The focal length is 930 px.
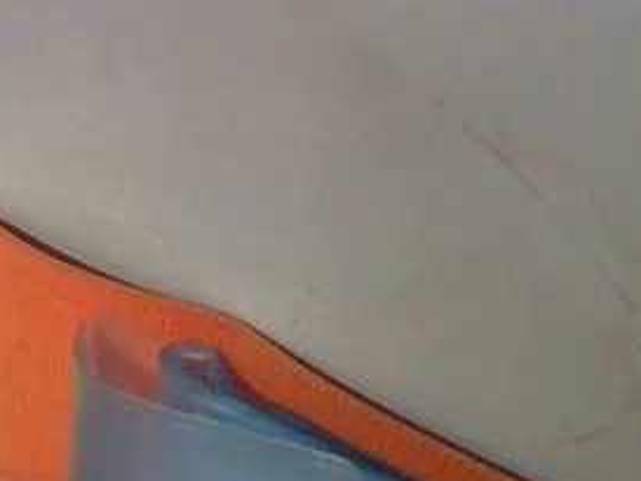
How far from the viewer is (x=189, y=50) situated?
0.11m

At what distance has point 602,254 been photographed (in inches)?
3.35

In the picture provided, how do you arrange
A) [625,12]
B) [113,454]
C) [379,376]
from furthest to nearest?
[113,454]
[379,376]
[625,12]

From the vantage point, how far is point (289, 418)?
0.367 feet

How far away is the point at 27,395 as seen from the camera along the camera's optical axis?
148 mm

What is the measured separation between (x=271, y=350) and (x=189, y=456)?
0.059 feet

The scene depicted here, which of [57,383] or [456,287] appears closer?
[456,287]

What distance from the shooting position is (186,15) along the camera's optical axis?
0.354ft

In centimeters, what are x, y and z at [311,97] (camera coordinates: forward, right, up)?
(10.0, -0.1, 1.5)

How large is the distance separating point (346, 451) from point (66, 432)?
5.5 centimetres

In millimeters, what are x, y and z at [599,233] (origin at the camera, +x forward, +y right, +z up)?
(85, 24, 1)

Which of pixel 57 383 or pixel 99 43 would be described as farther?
pixel 57 383

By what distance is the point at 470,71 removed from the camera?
0.09m

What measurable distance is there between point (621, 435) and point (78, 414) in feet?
0.26

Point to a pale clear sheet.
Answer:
(219, 461)

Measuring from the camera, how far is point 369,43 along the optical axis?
0.09 meters

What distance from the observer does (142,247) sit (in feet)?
0.41
